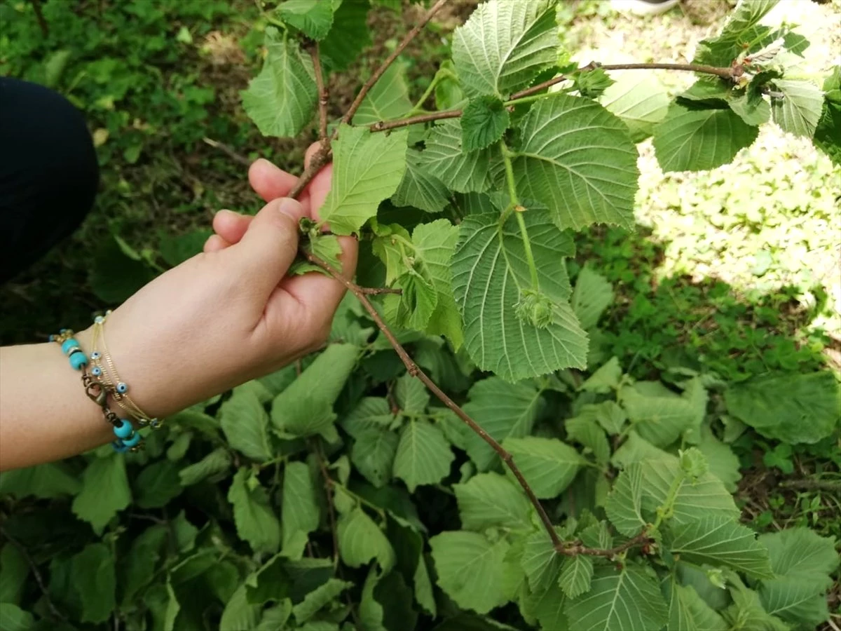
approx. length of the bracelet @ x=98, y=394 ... 68 millimetres
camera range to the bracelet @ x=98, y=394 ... 439 millimetres
